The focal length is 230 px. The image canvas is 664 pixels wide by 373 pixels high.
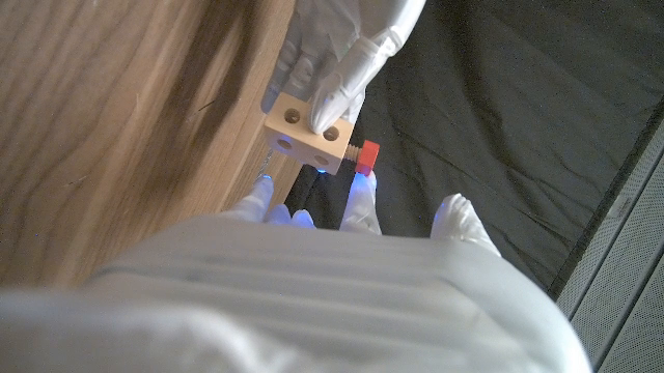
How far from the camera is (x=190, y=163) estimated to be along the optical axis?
247mm

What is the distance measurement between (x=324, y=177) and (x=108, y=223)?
0.52 m

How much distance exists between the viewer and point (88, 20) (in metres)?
0.12

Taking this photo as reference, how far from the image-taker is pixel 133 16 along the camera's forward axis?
141 mm

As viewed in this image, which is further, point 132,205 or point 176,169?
point 176,169

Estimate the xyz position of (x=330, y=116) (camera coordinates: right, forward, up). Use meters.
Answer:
(-0.004, 0.163, 0.051)

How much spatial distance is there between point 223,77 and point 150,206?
5.43 inches

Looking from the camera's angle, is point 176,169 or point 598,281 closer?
point 176,169

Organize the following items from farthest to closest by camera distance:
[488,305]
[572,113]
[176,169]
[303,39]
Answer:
[572,113] → [176,169] → [303,39] → [488,305]

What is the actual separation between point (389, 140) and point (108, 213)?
24.59 inches

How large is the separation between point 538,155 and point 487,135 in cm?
15.8

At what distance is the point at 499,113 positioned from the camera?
0.67 metres

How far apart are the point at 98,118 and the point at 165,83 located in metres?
0.05

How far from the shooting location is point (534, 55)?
659mm

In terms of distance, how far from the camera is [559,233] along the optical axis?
673 millimetres

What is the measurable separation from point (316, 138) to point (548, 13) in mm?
896

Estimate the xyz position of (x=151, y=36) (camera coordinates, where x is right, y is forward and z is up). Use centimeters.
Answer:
(-12.5, 15.6, 9.9)

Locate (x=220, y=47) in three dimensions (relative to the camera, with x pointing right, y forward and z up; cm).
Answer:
(-10.6, 21.2, 12.5)

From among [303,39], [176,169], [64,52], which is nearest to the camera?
[64,52]

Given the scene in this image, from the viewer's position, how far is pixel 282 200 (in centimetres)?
66.1

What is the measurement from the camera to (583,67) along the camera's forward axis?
65.3 cm

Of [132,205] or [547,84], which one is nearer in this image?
[132,205]

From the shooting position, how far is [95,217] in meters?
0.18
